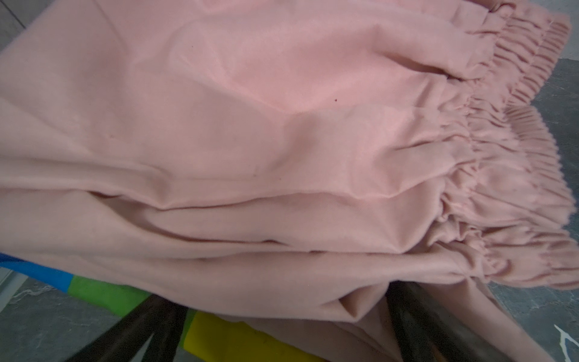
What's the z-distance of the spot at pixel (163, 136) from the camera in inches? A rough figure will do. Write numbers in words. Three inches
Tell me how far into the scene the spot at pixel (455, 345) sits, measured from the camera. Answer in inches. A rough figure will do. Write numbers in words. Two inches
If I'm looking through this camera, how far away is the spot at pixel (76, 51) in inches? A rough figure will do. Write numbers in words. Four inches
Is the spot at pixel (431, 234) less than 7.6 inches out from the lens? Yes
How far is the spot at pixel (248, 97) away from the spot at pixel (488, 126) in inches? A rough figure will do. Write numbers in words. Four inches
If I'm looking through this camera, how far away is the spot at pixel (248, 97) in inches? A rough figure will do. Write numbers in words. Four inches
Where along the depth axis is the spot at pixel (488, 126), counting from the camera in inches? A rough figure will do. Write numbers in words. Four inches
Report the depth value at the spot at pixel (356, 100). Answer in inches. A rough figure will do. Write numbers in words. Four inches
